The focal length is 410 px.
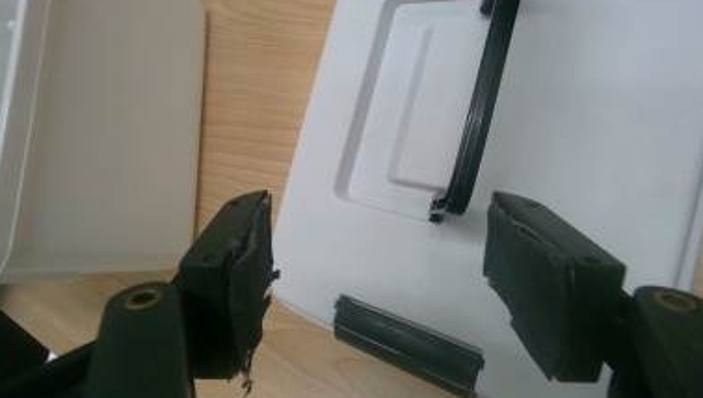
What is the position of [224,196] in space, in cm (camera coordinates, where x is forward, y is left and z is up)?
(29.0, 9.2, 0.2)

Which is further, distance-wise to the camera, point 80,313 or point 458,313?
point 80,313

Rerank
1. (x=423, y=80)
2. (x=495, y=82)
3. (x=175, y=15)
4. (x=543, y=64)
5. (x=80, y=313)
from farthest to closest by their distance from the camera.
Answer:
(x=80, y=313), (x=175, y=15), (x=423, y=80), (x=543, y=64), (x=495, y=82)

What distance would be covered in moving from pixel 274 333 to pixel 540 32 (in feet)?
0.704

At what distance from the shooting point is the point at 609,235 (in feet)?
0.484

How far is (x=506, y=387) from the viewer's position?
15.6 cm

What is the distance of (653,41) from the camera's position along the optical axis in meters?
0.151

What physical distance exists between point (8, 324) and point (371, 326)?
1.526ft

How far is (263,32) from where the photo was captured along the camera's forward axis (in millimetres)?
295

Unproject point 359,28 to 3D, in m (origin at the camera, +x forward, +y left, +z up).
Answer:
(0.217, -0.004, 0.092)

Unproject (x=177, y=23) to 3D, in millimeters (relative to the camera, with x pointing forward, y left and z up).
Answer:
(296, 129, 131)

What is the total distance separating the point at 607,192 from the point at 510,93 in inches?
2.15

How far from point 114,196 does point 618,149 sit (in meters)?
0.258

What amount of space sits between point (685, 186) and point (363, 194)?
0.415 feet

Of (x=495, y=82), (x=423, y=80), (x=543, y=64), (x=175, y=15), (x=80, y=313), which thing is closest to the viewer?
(x=495, y=82)

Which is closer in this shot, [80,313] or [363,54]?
[363,54]

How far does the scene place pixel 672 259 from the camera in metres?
0.139

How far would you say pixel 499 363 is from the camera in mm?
159

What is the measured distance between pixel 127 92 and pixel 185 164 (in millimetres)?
61

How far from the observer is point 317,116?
0.729 feet

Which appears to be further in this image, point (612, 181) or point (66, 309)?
point (66, 309)

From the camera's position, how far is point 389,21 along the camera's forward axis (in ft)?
0.697

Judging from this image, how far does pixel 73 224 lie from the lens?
0.216 meters
